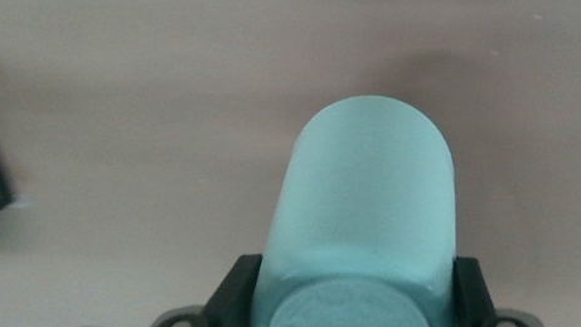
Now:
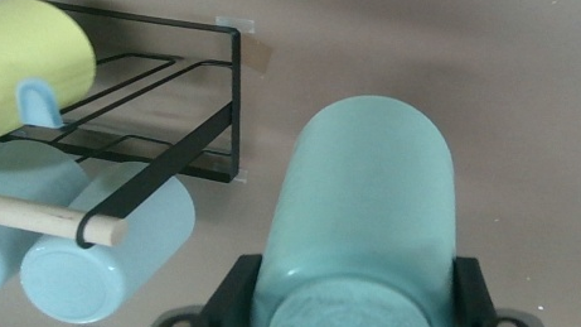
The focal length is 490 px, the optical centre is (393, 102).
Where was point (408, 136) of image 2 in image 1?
moved
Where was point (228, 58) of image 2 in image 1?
out of view
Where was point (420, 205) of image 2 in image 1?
moved
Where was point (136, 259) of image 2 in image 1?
out of view
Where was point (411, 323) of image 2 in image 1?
moved
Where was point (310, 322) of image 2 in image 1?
moved
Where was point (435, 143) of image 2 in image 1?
moved
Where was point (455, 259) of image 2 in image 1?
on the gripper
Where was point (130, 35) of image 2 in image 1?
out of view
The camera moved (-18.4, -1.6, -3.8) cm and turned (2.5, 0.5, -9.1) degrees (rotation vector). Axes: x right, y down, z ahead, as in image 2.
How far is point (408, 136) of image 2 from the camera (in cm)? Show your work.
In image 1: it moved, so can't triangulate
Depth by eye ~ 18.3 cm
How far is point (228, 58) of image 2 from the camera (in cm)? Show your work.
In image 1: out of view, so can't triangulate
Depth by eye ~ 38.6 cm
